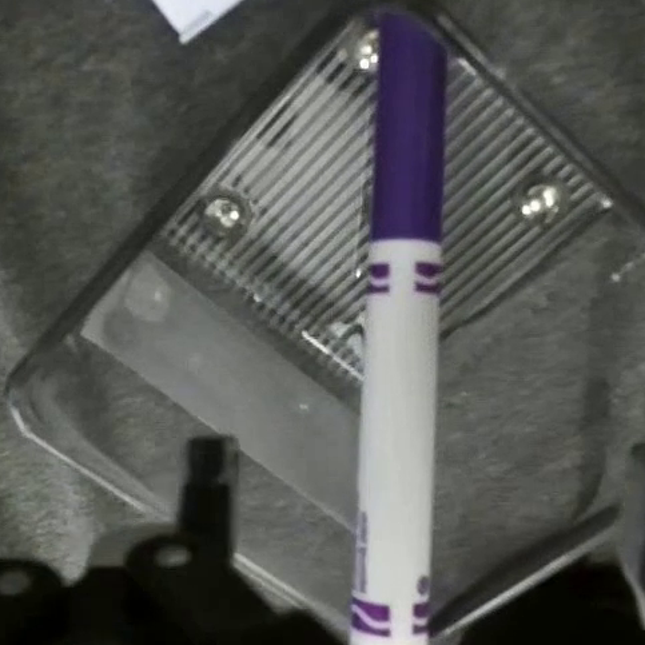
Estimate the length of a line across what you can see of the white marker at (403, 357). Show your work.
True size ≈ 1.5 cm
Edges: (363, 356), (438, 359)
Apparent size = sqrt((438 - 363)^2 + (359 - 356)^2) = 75 px
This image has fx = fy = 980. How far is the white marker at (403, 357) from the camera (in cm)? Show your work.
Distance = focal length * true size / apparent size = 980 * 1.5 / 75 = 19.6 cm
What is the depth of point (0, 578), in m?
0.111
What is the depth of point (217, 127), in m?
0.226
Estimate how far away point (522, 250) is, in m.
0.236
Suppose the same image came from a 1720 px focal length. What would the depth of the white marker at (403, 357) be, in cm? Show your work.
Distance = focal length * true size / apparent size = 1720 * 1.5 / 75 = 34.4 cm
